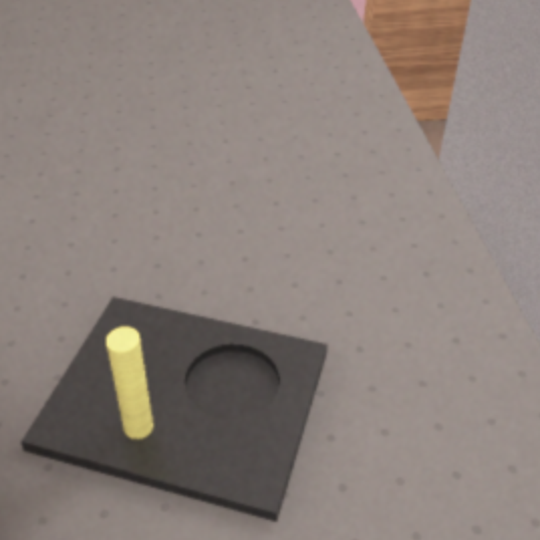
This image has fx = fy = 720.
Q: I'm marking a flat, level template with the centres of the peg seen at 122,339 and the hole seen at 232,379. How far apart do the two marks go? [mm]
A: 55 mm.
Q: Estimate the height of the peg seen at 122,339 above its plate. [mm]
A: 65 mm.
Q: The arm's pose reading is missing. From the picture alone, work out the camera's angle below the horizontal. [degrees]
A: 43 degrees.
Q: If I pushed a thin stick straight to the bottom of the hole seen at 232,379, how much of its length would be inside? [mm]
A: 6 mm.
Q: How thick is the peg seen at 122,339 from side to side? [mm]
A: 14 mm.
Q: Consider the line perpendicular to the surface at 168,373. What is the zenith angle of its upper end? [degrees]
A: 0 degrees.
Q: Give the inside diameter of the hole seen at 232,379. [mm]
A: 50 mm.
